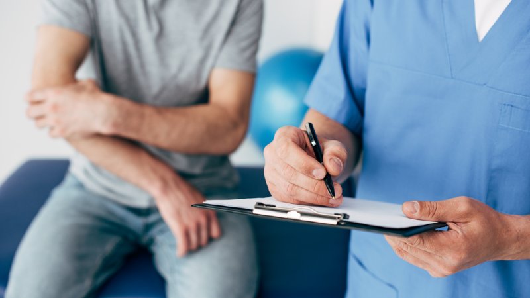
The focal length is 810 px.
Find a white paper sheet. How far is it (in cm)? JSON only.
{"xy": [347, 206], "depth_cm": 96.7}
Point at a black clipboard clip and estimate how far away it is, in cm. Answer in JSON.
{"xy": [299, 214], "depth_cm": 89.0}
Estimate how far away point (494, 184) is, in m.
1.026
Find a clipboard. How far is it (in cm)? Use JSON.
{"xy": [317, 218], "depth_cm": 87.7}
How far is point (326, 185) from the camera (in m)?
0.954
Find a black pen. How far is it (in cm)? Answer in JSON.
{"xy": [319, 157], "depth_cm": 99.4}
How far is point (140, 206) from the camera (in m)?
1.472
